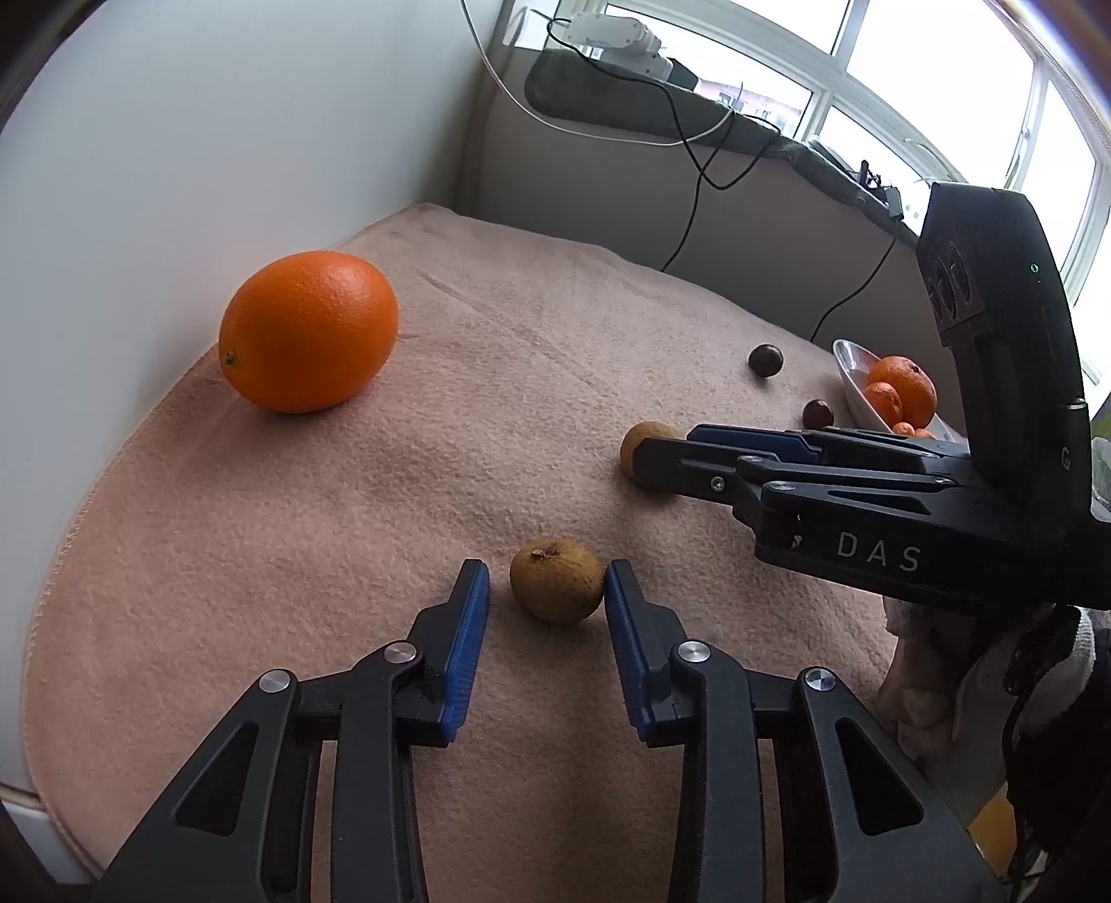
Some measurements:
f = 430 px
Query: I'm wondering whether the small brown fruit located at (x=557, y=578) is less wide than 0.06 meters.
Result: Yes
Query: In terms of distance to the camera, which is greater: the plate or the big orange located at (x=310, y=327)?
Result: plate
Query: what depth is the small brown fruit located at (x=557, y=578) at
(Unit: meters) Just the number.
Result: 0.112
